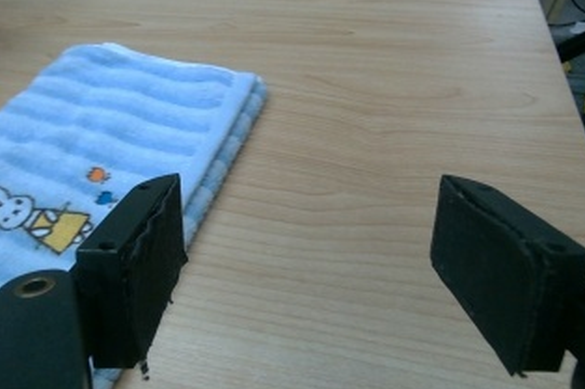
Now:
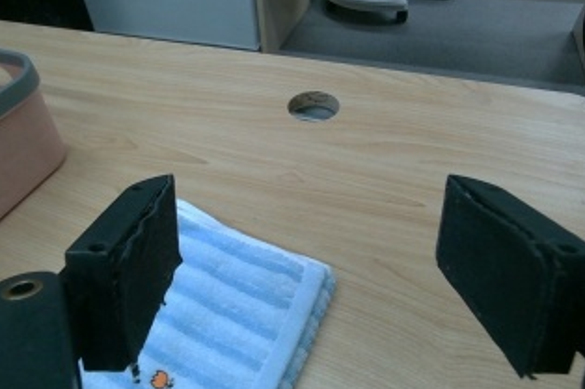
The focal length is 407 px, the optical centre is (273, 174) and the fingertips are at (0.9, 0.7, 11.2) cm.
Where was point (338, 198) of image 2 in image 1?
[270, 36]
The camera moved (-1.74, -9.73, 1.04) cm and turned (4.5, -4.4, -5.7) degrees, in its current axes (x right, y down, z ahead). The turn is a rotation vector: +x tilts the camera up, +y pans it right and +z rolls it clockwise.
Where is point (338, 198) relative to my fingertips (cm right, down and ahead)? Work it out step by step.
Match in image 1: (270, 36)
Lens distortion: small
Corrected for the turn = (270, 36) rotated by (-4.5, 4.4, 5.7) degrees = (313, 72)
Parallax in y = 72 - 198 = -126 px
Pixels from centre = 72 - 174 = -102 px
Depth = (focal length * move down - pixels from centre * move ahead) / parallax = (407 * (-9.73) - (-102) * 1.04) / (-126) = (-3960.11 - (-106.08)) / (-126) = -3854.03 / (-126) = 30.6 cm
Right of the camera = (x - centre x) * depth / focal length = (338 - 273) * 30.6 / 407 = 4.9 cm
Down from the camera = (y - centre y) * depth / focal length = (198 - 174) * 30.6 / 407 = 1.8 cm
Offset = (right, down, depth) - fingertips = (4.9, 1.8, 30.6) - (0.9, 0.7, 11.2) = (4.0, 1.1, 19.4) cm
Would the fingertips close on that exact spot? no
